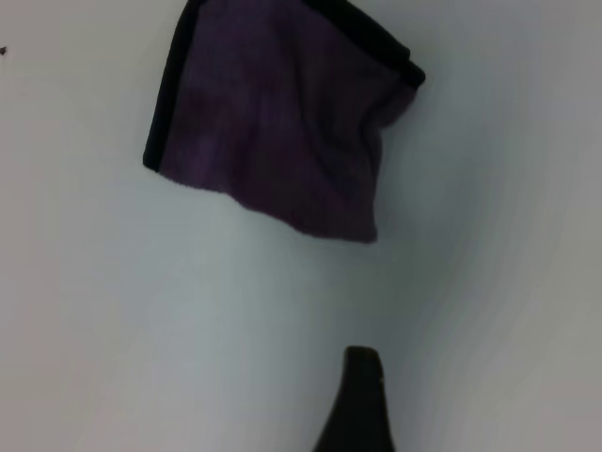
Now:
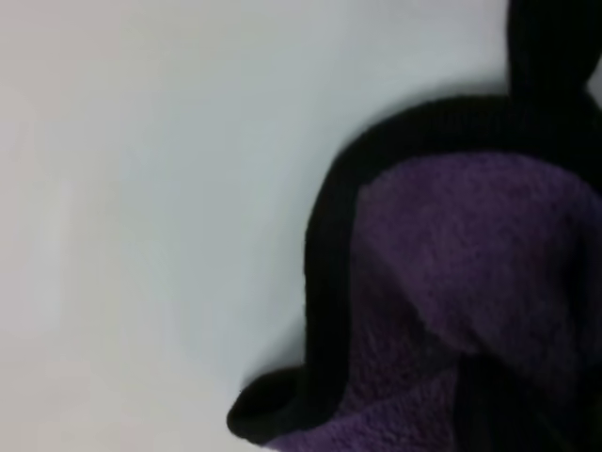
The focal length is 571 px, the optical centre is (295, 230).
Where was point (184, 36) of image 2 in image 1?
out of view
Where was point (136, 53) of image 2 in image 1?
out of view
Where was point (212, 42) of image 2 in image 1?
out of view
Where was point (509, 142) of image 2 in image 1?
out of view
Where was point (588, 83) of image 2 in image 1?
out of view
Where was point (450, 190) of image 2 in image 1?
out of view
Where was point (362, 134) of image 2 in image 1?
out of view
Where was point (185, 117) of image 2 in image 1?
out of view
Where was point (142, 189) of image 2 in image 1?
out of view
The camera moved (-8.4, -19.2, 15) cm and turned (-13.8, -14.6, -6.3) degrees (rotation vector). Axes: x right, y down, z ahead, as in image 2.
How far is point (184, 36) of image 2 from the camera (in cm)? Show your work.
Match in image 1: out of view, so can't triangulate
Depth ≈ 10.9 cm
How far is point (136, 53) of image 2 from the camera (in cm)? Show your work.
Match in image 1: out of view, so can't triangulate
Depth ≈ 11.2 cm
